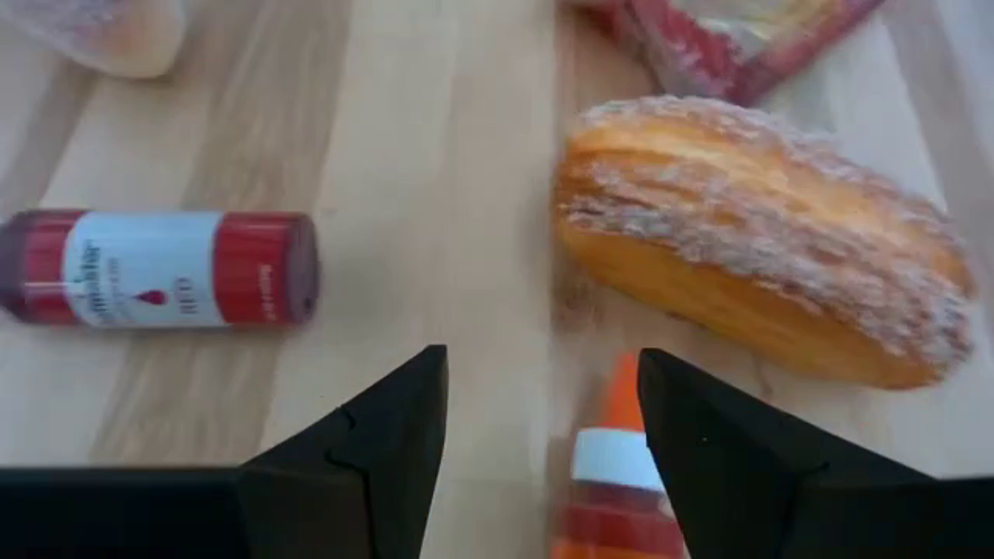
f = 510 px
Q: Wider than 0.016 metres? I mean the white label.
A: yes
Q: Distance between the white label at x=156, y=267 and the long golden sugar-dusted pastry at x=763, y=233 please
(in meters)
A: About 0.164 metres, straight-line.
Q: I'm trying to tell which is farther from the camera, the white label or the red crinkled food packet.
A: the red crinkled food packet
